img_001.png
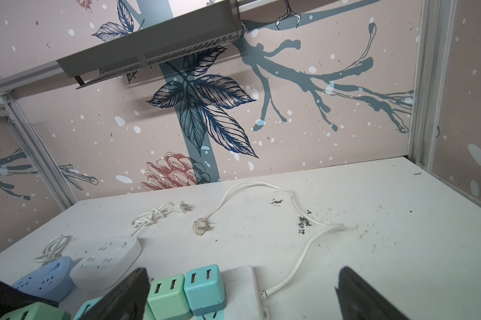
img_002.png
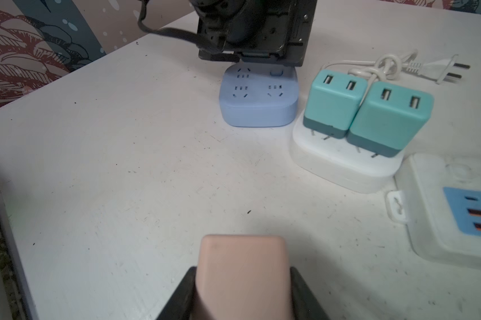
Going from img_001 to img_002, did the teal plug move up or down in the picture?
Up
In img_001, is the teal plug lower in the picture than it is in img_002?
Yes
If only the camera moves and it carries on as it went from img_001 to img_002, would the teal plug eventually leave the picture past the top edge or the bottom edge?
The top edge
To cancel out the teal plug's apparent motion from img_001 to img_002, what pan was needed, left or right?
Right
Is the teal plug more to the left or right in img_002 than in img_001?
Right
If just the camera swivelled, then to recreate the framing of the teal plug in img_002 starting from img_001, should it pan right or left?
Left
